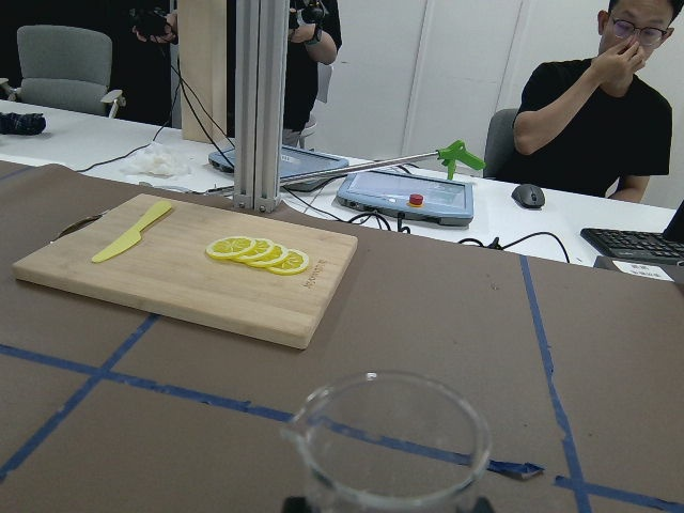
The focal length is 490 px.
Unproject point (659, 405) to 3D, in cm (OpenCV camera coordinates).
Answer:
(29.8, 14.2, 46.3)

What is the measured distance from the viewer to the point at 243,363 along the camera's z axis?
0.453 m

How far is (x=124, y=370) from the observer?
428 mm

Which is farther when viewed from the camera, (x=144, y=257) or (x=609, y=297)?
(x=609, y=297)

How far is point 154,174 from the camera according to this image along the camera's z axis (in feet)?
3.676

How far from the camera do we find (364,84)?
8.208ft

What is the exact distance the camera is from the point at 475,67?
2374 mm

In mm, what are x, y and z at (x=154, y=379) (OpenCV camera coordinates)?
(-162, 107, 423)

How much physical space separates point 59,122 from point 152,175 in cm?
53.2

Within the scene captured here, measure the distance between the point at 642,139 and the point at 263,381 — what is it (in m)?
1.518

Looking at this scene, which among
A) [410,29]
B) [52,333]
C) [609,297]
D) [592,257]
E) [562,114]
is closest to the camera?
[52,333]

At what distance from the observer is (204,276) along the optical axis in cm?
54.5

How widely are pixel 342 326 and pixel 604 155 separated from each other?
1343 mm

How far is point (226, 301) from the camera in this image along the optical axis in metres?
0.506

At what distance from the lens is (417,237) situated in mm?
735

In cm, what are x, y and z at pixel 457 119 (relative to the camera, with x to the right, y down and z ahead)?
(57.8, -68.5, 249.5)

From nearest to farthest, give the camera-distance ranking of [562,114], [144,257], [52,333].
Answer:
[52,333]
[144,257]
[562,114]

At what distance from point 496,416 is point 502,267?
293 millimetres

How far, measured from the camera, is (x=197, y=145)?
4.424 ft

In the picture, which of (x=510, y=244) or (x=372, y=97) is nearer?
(x=510, y=244)

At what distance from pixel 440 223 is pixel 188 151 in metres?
0.700

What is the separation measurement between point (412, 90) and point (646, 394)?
2216mm

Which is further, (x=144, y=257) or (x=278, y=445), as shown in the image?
(x=144, y=257)
